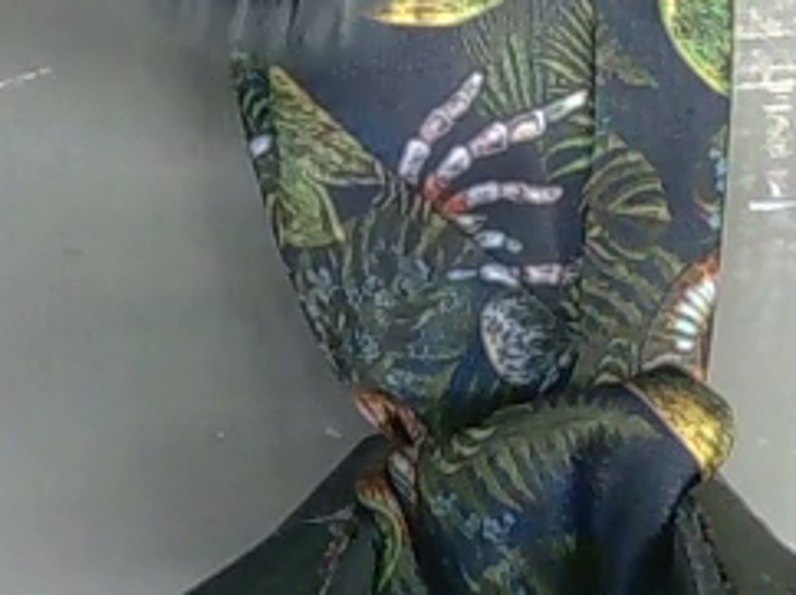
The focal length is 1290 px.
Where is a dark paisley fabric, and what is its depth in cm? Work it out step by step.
Pixel: (491, 179)
Opposite edges: (281, 248), (718, 248)
Size in pixels = 718 - 281 = 437 px
Actual size ~ 4.6 cm
Distance from the camera = focal length * actual size / size in pixels = 1290 * 4.6 / 437 = 13.6 cm
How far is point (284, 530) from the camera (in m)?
0.113
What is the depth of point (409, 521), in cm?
12.0
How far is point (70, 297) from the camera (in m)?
0.147
